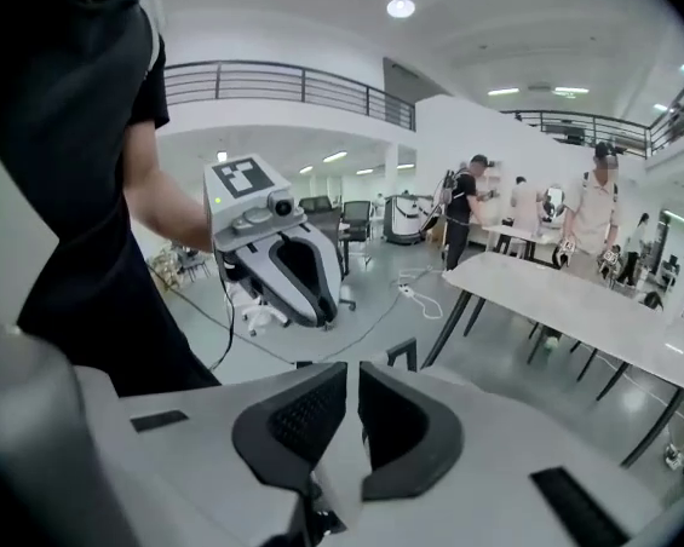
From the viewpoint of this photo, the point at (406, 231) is three hundred eighty-three centimetres away.
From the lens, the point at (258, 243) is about seventeen centimetres away.
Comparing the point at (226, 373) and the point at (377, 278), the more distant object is the point at (377, 278).
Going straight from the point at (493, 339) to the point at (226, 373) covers two hundred eighteen centimetres.
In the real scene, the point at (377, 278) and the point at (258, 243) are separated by two hundred thirty-five centimetres, point to point.
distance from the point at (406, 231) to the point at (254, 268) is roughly four hundred seven centimetres
